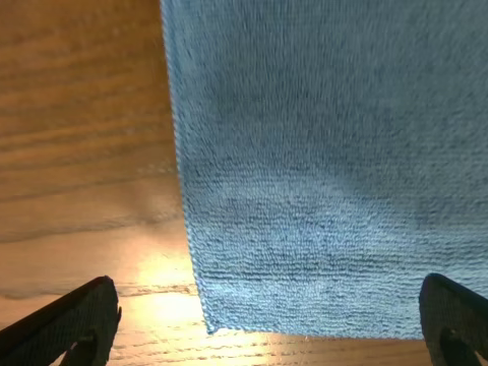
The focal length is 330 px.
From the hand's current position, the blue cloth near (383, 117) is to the right.
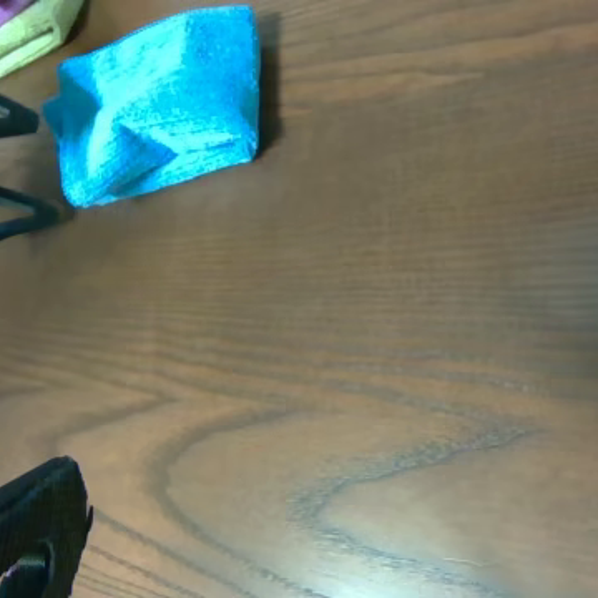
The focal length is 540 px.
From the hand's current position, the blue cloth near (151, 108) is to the left.
